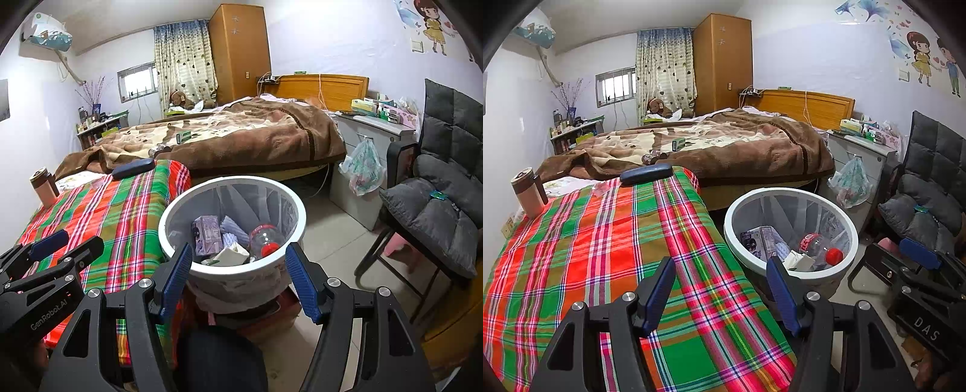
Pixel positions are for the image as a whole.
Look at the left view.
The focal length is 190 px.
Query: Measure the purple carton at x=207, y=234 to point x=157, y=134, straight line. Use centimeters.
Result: approximately 113.6 centimetres
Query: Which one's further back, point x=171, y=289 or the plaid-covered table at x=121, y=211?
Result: the plaid-covered table at x=121, y=211
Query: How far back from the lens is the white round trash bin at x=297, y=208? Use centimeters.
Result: approximately 28.5 centimetres
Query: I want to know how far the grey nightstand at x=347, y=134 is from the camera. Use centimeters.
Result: approximately 79.8 centimetres
